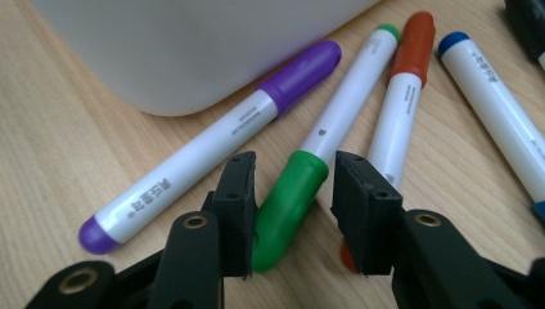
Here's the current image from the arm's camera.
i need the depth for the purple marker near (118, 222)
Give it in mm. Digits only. 98
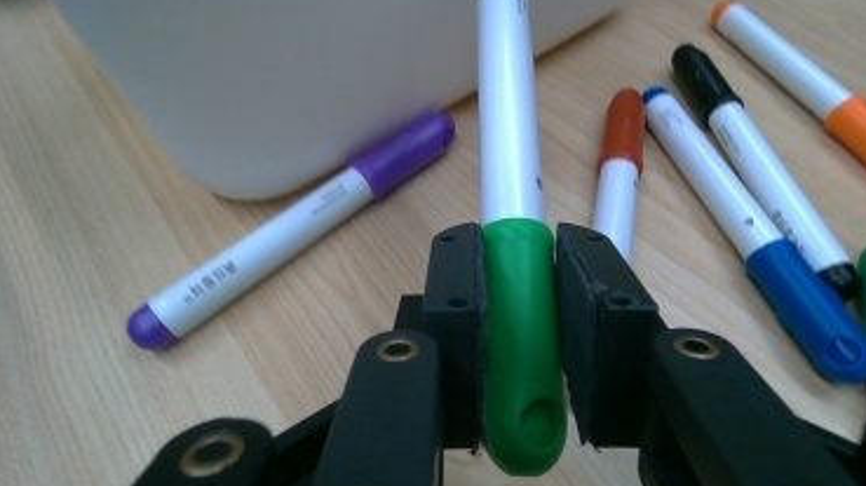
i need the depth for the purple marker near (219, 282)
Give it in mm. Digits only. 164
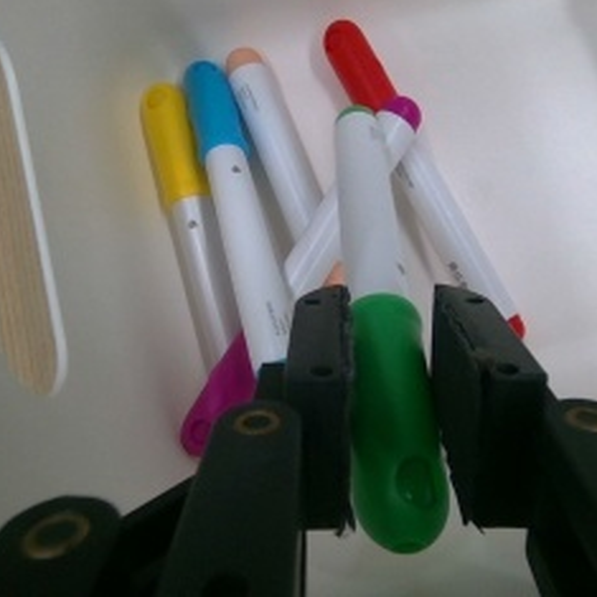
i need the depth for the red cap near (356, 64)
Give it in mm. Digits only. 205
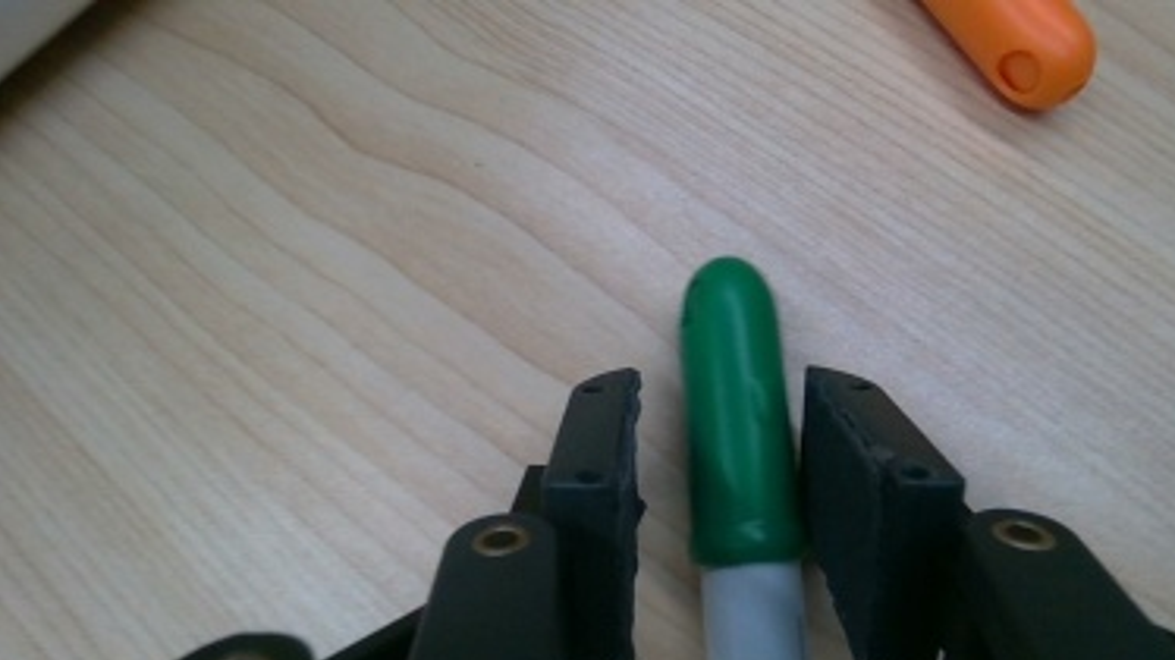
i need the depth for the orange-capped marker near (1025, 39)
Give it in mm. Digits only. 118
